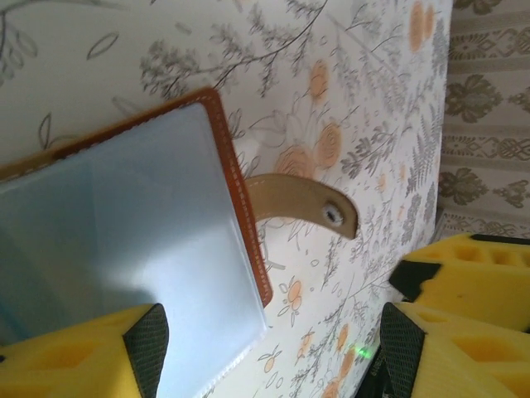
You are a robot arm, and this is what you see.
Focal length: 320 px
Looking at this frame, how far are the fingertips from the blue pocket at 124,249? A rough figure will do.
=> Approximately 0.05 m.
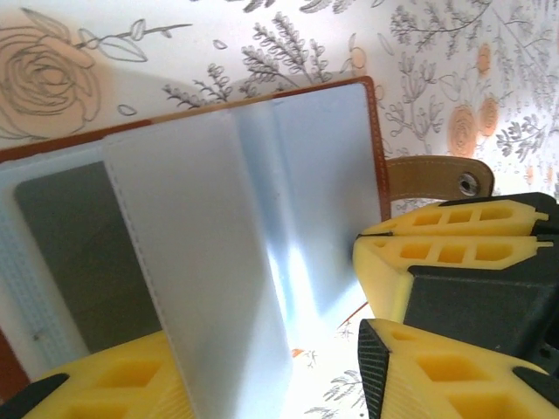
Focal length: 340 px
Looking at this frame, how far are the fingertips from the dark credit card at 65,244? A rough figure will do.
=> Approximately 0.06 m.
